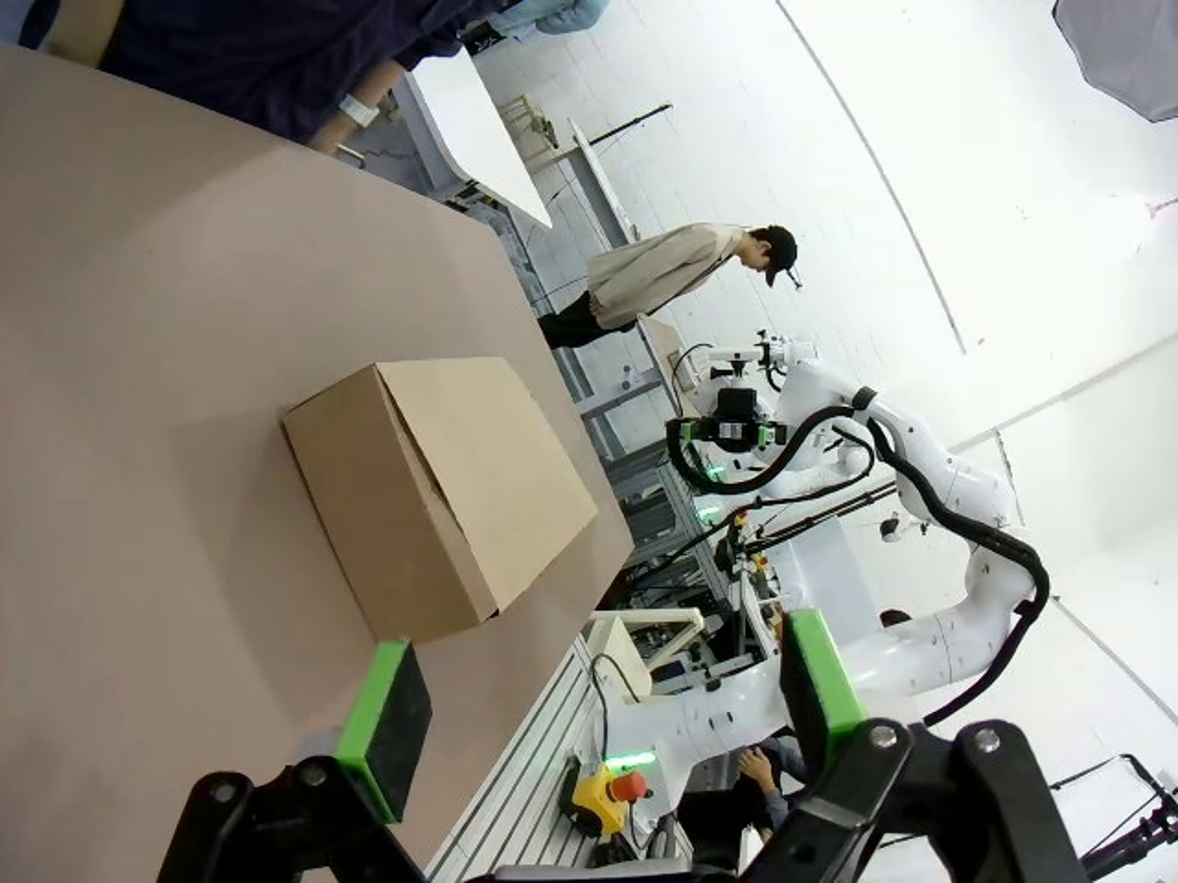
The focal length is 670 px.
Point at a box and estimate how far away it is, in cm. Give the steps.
Location: (444, 486)
Opposite edges: (381, 362), (504, 609)
Apparent size = √((504 − 381)² + (609 − 362)²) = 276 px
True size ≈ 17.7 cm
Depth = focal length × true size / apparent size = 670 × 17.7 / 276 = 43.0 cm
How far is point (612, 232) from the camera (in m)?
3.46
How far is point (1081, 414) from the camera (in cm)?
343.3
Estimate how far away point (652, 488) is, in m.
2.93
